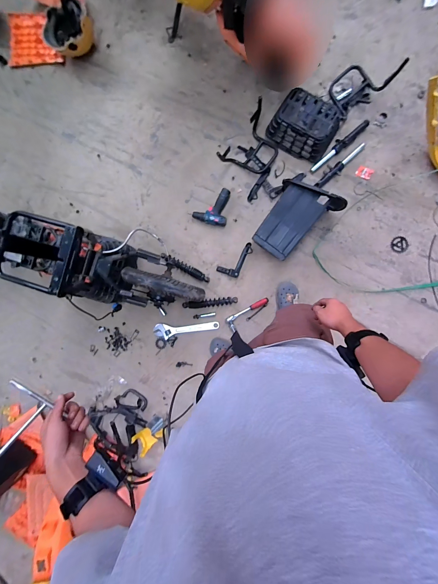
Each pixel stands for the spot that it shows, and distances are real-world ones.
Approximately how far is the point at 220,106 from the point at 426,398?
1509mm

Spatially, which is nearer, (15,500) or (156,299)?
(156,299)

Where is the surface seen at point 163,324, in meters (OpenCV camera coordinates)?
(-0.288, 0.167, 1.328)

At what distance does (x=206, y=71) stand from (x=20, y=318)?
1619 millimetres

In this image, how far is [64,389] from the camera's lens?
134.3 centimetres

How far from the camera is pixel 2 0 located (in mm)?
1515

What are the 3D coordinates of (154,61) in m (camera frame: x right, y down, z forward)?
(-0.330, -1.189, 1.314)

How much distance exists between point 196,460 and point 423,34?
6.619ft

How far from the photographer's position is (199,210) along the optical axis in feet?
4.398

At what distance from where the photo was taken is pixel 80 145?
4.475 feet

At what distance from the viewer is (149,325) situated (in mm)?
1331

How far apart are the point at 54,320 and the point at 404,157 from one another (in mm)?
1947

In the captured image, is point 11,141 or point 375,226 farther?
point 11,141

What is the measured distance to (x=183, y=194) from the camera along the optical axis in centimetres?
135.3

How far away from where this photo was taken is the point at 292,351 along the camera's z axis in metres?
0.495

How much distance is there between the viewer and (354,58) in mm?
1258

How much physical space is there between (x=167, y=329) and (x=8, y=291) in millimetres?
846

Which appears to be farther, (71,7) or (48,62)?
(48,62)

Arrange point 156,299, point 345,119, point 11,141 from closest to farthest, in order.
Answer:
point 156,299 < point 345,119 < point 11,141

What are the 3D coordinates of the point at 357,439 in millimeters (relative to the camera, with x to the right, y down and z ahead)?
(118, 125, 217)

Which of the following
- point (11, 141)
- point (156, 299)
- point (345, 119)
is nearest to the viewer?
point (156, 299)

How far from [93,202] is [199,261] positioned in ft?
2.164

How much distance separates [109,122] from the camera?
53.73 inches
